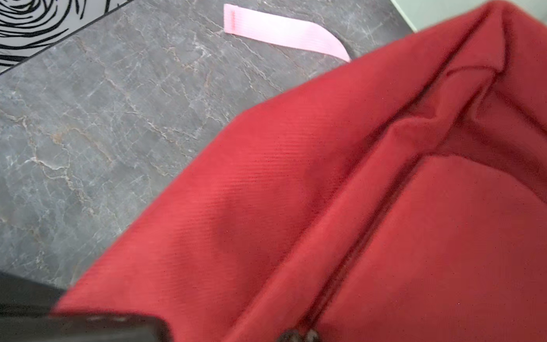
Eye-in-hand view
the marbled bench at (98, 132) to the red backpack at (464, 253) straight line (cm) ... 31.3
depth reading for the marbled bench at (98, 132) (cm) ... 27.9
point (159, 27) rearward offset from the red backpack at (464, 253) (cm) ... 19.7
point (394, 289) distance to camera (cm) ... 10.5
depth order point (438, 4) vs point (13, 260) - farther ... point (13, 260)
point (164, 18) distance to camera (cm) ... 30.5
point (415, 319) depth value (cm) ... 10.3
